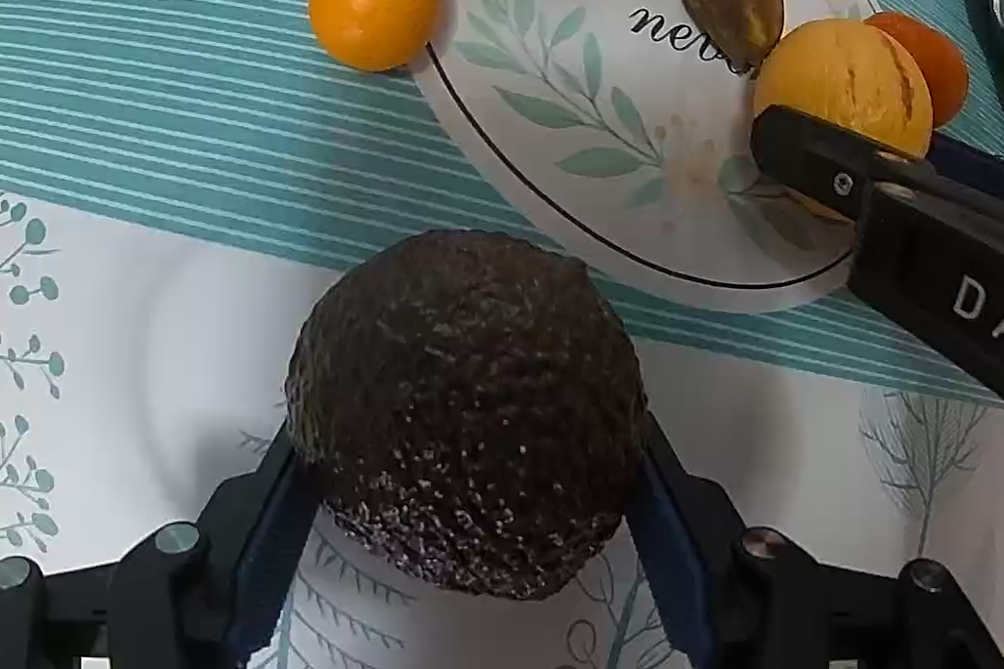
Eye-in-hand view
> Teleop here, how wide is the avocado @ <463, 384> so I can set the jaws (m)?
roughly 0.060 m
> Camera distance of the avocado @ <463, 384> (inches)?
roughly 3.3 in
